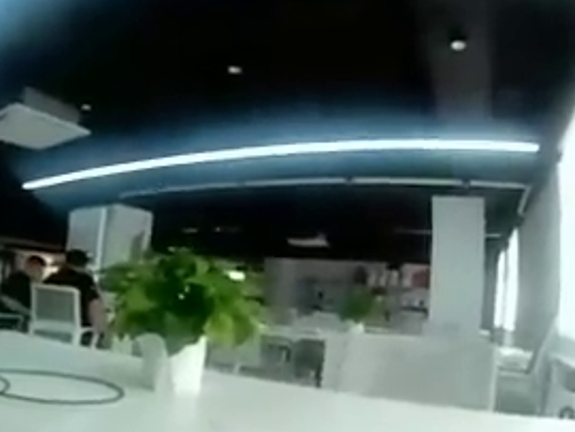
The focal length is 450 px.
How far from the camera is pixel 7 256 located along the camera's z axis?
4358 millimetres

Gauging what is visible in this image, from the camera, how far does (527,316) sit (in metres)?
4.265

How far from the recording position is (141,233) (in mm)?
5147

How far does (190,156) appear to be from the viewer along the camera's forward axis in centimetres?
437.9

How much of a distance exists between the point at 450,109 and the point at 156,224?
356.0 centimetres

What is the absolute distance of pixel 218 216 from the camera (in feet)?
17.660

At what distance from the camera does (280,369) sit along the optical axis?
3628 millimetres

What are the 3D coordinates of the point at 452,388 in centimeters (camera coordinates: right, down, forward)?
(46.1, 43.5, 110.6)

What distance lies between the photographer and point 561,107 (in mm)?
3155

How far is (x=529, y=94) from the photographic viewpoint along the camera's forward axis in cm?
308.9

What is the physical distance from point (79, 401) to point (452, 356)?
0.947 m

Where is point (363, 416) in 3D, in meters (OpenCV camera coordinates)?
(0.171, 0.408, 0.878)

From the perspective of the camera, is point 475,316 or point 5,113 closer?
point 5,113

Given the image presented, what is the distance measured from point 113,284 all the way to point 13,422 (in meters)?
0.408

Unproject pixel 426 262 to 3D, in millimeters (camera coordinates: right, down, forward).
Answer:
(1668, 497, 5228)

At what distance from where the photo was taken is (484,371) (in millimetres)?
1090

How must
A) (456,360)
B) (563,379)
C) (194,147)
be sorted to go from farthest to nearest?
1. (194,147)
2. (563,379)
3. (456,360)

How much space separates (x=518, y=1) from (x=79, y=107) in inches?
133.54

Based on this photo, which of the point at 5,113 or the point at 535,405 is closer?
the point at 535,405

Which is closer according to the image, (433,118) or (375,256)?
(433,118)

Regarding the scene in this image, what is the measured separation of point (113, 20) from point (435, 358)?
2.639m

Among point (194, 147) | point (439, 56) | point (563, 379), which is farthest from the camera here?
point (194, 147)

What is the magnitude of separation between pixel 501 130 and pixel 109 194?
421.1 cm
